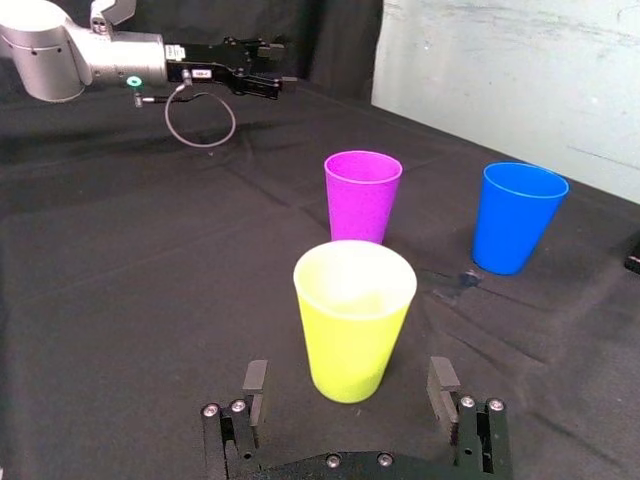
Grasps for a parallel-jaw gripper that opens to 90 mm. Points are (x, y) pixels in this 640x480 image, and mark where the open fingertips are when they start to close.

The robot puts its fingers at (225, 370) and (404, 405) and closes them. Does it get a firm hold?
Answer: No

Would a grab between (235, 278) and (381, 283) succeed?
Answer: No

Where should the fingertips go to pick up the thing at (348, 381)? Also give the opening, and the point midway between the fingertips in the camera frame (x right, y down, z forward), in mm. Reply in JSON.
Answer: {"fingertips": [[276, 306], [428, 323]], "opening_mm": 85, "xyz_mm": [15, 38, 221]}

